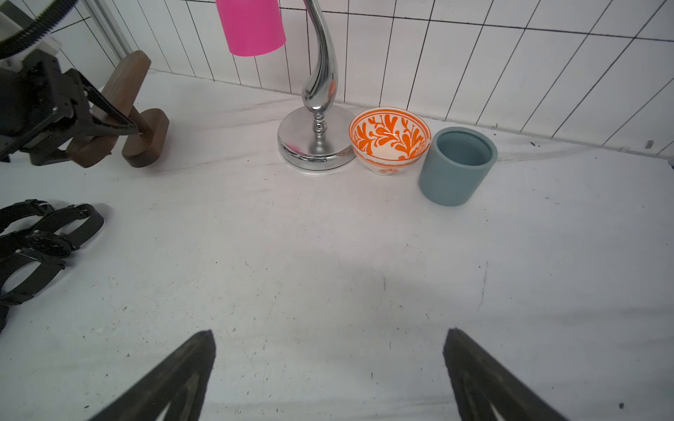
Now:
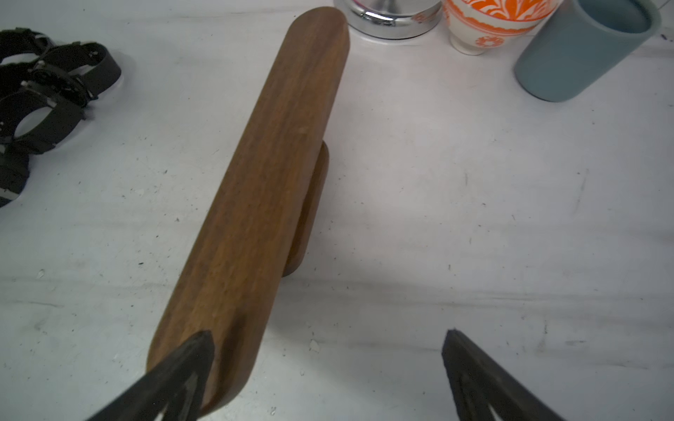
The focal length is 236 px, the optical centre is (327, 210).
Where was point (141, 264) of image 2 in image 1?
[86, 408]
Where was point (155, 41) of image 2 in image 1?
[136, 193]
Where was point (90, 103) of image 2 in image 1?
[72, 252]
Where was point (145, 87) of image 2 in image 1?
[121, 232]
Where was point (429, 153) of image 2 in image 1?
[352, 264]
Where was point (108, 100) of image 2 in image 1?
[88, 247]
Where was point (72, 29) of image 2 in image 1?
[73, 192]
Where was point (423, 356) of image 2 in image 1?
out of view
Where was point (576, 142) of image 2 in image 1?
[475, 239]
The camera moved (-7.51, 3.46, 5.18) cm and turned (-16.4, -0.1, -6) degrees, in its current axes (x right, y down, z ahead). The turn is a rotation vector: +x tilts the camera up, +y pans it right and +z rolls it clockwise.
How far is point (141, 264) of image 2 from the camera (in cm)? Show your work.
Same point in image 1: (86, 408)
Lens distortion: small, but non-square pixels can throw off triangulation
Depth: about 19.8 cm
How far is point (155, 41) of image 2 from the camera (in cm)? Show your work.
Same point in image 1: (136, 193)
Lens distortion: small, but non-square pixels can throw off triangulation
Depth: about 28.3 cm
